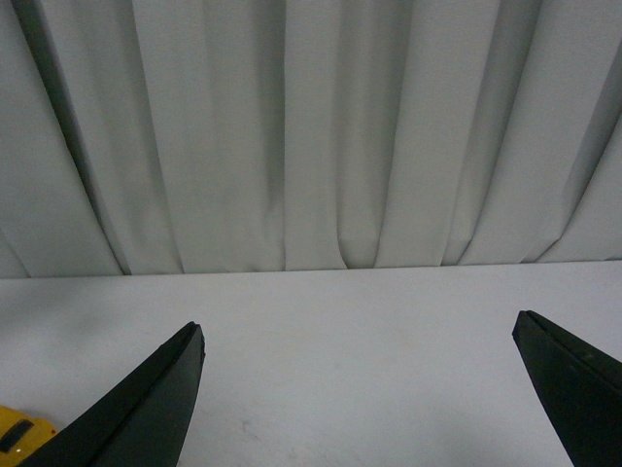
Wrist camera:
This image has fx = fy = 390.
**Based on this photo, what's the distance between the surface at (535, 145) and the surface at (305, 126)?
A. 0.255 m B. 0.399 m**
A. 0.255 m

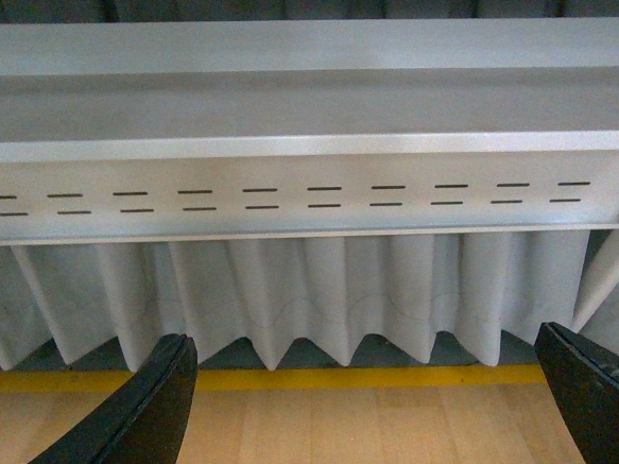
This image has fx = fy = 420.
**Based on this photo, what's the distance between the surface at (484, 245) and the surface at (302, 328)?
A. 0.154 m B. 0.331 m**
B. 0.331 m

